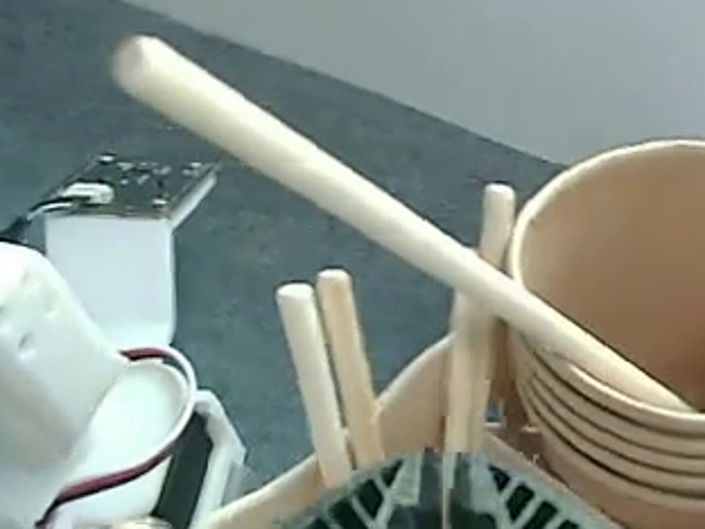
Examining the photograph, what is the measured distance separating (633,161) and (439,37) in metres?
0.36

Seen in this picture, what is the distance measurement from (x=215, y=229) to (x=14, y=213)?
0.10 metres

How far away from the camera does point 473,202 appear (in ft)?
1.74

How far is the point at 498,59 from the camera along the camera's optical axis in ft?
1.76

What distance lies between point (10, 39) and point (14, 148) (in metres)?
0.13

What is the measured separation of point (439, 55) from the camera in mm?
564

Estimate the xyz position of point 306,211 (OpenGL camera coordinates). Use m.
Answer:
(-0.023, 0.027, -0.531)

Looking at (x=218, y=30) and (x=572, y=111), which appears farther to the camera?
(x=218, y=30)

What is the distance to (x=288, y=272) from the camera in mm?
493

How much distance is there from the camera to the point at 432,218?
521 millimetres

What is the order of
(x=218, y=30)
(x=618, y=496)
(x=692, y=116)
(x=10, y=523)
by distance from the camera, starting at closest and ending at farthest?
(x=618, y=496)
(x=10, y=523)
(x=692, y=116)
(x=218, y=30)

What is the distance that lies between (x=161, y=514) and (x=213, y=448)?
0.03 metres

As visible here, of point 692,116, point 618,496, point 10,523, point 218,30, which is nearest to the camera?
point 618,496

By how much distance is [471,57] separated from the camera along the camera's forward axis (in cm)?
54.9

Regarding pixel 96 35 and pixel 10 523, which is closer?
pixel 10 523

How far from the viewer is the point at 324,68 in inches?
24.82

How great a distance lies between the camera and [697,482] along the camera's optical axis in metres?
0.18

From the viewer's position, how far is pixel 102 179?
312mm

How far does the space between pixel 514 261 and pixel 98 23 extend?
1.851 feet

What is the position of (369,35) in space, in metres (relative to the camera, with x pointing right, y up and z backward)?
(0.010, 0.131, -0.590)

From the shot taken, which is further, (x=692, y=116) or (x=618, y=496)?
(x=692, y=116)

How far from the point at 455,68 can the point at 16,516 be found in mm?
371

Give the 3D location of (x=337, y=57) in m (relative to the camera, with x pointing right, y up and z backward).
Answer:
(-0.008, 0.123, -0.618)
